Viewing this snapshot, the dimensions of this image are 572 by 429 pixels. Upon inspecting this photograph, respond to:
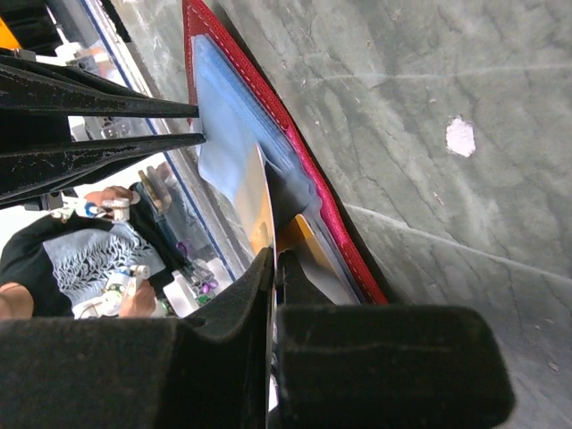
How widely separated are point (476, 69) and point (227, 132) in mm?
111

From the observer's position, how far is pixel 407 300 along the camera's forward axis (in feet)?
0.373

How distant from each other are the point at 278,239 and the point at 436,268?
0.071 metres

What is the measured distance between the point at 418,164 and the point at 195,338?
0.065 metres

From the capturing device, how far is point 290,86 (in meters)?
0.111

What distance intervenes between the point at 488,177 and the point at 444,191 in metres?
0.012

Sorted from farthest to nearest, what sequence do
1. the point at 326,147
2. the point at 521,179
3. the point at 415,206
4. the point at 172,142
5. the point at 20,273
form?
the point at 20,273, the point at 172,142, the point at 326,147, the point at 415,206, the point at 521,179

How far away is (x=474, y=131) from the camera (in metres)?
0.066

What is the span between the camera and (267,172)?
137 mm

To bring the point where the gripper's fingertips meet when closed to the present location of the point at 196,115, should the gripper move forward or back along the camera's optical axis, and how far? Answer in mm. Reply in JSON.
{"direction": "forward", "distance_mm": 20}

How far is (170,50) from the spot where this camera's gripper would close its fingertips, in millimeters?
133

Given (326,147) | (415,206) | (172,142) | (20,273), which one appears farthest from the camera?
(20,273)

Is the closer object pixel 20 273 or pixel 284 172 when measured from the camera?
pixel 284 172

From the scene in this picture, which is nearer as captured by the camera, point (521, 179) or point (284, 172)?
point (521, 179)

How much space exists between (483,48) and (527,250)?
0.129 feet

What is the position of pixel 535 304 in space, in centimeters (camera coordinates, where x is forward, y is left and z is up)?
(7.3, -5.1, -1.9)

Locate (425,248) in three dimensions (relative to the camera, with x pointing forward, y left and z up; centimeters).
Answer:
(9.4, -3.6, -1.0)

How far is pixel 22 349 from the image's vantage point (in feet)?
0.104

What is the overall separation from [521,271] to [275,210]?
90 millimetres

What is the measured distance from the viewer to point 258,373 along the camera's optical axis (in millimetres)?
62

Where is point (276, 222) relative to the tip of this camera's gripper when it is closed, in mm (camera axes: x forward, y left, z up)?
(-4, 4, 12)

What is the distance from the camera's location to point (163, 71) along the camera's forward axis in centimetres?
22.7

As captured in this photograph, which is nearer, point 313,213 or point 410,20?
point 410,20

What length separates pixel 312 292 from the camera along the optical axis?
0.094 meters

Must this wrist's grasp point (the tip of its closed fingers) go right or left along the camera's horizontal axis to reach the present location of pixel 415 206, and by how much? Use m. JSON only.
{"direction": "right", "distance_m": 0.034}

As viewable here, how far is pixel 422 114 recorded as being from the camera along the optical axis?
0.243ft

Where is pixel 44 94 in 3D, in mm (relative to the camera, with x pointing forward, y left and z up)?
(130, 93, 44)
